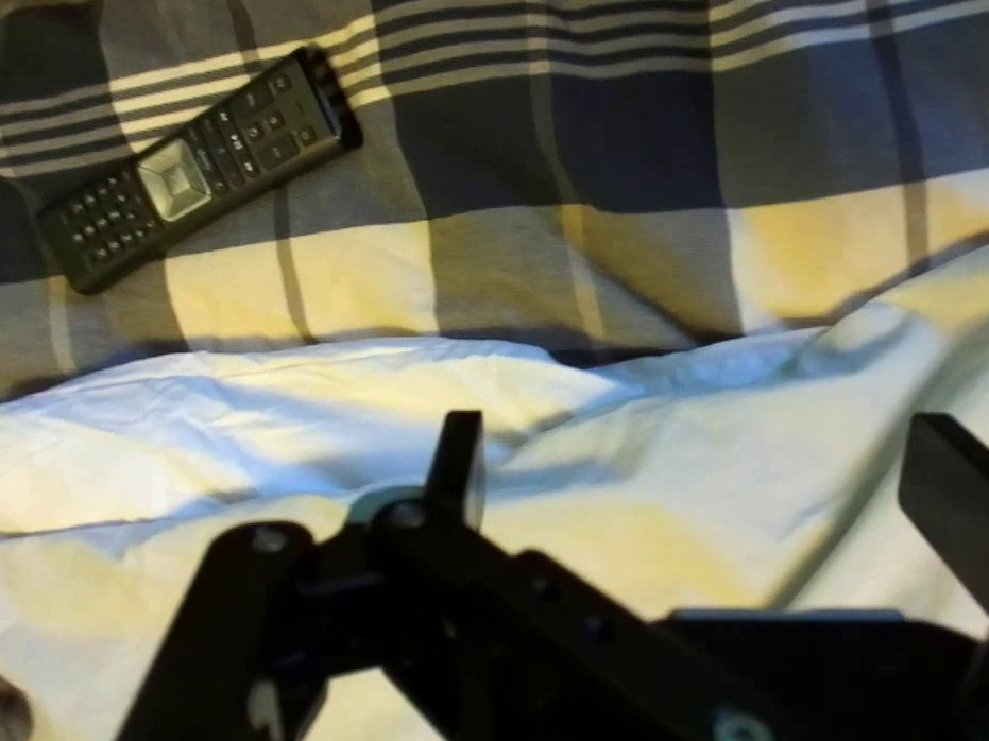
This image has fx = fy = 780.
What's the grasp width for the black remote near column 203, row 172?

0.047 m

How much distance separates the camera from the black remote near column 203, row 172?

0.389 m

